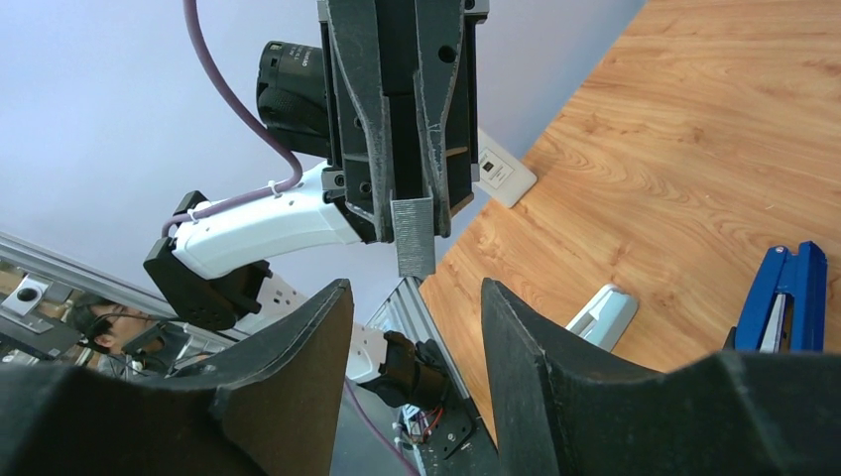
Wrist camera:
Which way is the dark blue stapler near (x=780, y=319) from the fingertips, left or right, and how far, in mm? 313 millimetres to the right
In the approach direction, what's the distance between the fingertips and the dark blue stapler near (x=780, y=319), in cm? approximately 9.2 centimetres
